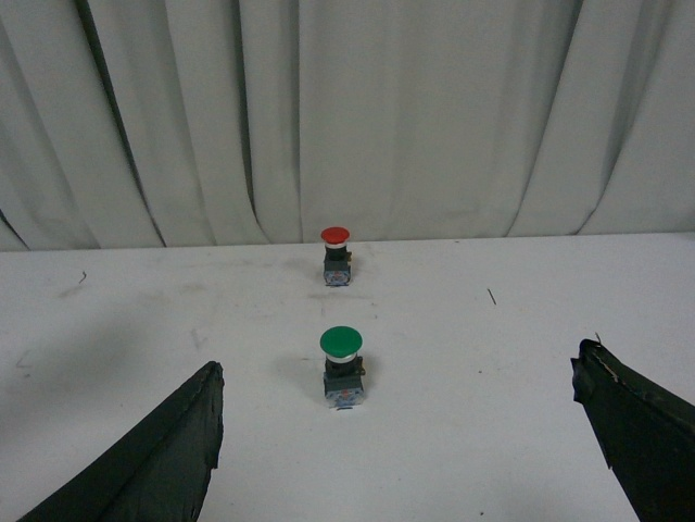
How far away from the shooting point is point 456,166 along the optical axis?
631mm

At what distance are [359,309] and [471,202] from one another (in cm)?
26.0

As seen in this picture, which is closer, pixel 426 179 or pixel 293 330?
pixel 293 330

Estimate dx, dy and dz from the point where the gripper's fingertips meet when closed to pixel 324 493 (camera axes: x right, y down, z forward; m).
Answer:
(-0.027, 0.162, 0.249)

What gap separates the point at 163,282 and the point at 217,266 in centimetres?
8.1

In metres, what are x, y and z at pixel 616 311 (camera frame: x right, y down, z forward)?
(0.339, 0.057, 0.541)

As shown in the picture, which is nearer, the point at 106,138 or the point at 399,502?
the point at 399,502

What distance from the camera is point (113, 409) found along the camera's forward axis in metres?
0.43

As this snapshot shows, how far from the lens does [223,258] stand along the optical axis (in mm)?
688

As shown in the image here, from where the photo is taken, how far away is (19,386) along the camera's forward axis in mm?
463

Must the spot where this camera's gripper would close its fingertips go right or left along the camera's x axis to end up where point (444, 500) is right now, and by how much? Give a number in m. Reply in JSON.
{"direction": "right", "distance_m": 0.069}

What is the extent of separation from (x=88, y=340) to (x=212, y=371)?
523 mm

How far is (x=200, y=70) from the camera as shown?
0.54 meters

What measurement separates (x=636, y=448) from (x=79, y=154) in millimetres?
716

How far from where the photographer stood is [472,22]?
0.52 metres

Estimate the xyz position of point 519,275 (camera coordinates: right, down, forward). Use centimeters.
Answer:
(24.6, 1.3, 61.9)

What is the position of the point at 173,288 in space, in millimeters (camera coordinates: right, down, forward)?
(-251, 32, 618)

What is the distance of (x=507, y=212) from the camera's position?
0.68m

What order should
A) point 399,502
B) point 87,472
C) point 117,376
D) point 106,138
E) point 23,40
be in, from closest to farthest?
1. point 87,472
2. point 399,502
3. point 117,376
4. point 23,40
5. point 106,138

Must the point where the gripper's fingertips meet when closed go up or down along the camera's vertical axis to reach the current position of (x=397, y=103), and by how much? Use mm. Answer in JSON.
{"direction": "up", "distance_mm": 240}

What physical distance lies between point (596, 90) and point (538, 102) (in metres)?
0.07

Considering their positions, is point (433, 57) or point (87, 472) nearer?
point (87, 472)

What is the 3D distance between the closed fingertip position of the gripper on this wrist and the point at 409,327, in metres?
0.43

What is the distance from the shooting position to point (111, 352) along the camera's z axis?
1.655 feet

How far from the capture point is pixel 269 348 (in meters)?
0.50

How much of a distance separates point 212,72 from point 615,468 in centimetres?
57.9

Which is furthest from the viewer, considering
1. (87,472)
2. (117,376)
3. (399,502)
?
(117,376)
